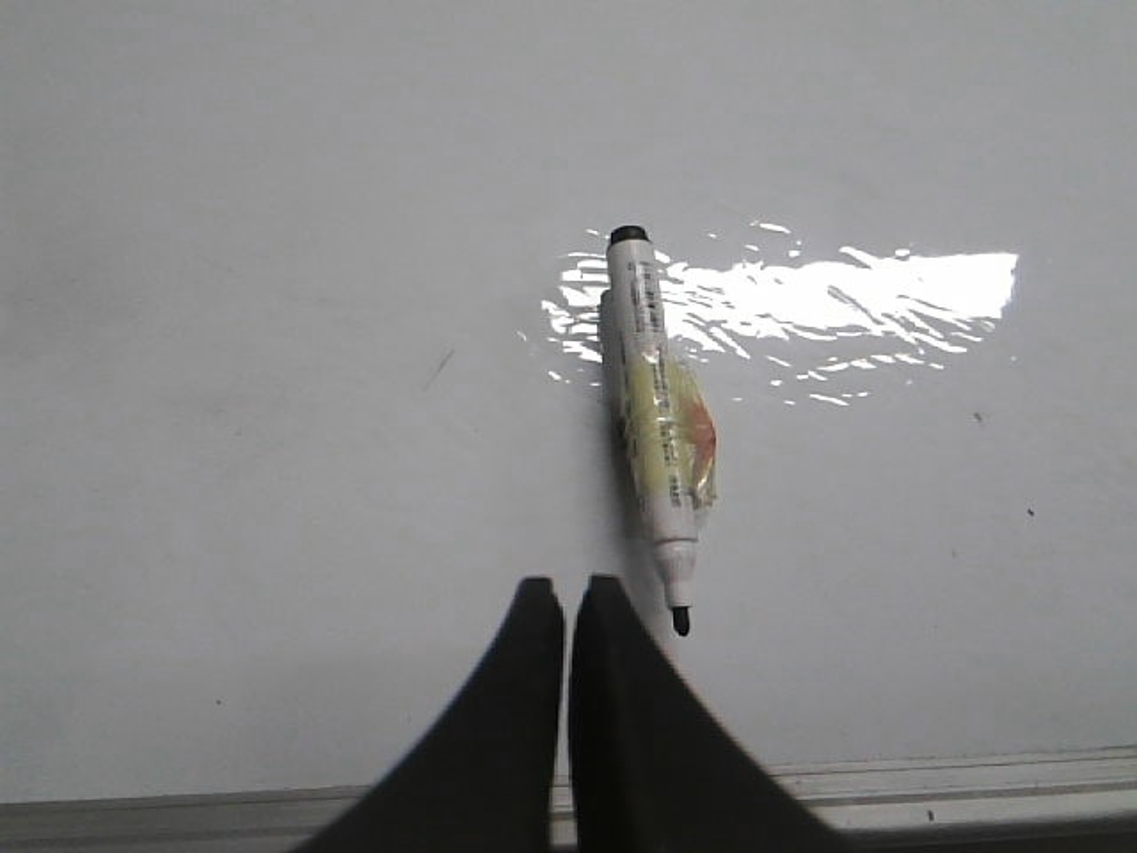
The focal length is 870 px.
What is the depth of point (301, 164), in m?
0.325
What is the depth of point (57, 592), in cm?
26.4
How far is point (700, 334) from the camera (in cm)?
30.8
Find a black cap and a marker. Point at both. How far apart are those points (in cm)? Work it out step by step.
Black cap: pixel (629, 231), depth ≈ 29.1 cm
Marker: pixel (658, 398), depth ≈ 26.6 cm
Gap in the image plane ≈ 5.6 cm
Depth gap = 29.1 - 26.6 = 2.5 cm
Straight-line distance = √(gap in the image plane² + depth gap²) = √(5.6² + 2.5²) = 6.1 cm
